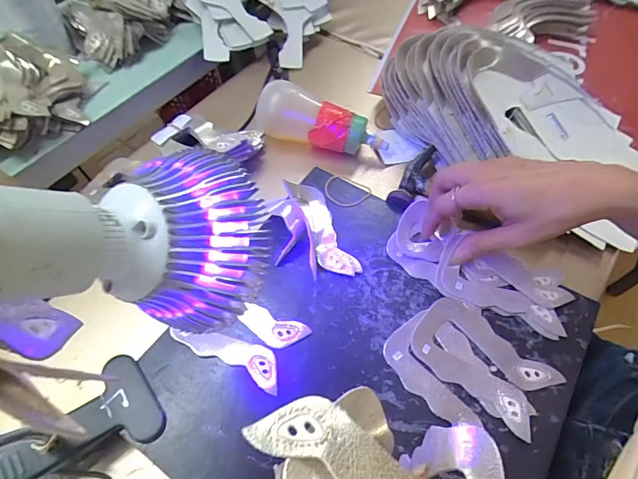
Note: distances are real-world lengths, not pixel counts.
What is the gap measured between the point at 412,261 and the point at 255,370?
17.3 centimetres

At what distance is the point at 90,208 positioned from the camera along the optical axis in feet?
0.429

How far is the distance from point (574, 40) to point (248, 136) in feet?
1.645

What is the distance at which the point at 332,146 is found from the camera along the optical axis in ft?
1.468

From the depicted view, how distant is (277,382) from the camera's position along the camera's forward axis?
0.999 ft

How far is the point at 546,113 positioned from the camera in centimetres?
43.0

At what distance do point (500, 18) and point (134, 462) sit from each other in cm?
67.1

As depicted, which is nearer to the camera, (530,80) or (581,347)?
(581,347)

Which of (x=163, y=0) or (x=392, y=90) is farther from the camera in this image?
(x=163, y=0)

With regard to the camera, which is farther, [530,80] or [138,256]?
[530,80]

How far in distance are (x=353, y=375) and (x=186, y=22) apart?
1.752 feet

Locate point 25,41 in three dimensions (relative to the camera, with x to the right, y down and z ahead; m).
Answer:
(-0.364, -0.245, 0.468)

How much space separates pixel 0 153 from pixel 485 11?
28.38 inches

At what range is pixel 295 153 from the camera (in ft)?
1.530

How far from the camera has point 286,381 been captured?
0.306m

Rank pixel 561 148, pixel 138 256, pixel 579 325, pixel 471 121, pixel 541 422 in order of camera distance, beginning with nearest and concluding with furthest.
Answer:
1. pixel 138 256
2. pixel 541 422
3. pixel 579 325
4. pixel 471 121
5. pixel 561 148

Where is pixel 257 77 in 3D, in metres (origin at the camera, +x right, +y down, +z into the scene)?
(-0.093, -0.242, 0.565)

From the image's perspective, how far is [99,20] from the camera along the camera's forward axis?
1.622 feet

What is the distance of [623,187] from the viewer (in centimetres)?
27.1

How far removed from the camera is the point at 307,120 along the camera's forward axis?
43.7 cm

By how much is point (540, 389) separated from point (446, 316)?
88 millimetres

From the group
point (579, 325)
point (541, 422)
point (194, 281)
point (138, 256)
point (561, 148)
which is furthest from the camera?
point (561, 148)

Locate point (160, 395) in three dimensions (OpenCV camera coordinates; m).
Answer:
(-0.126, 0.124, 0.300)
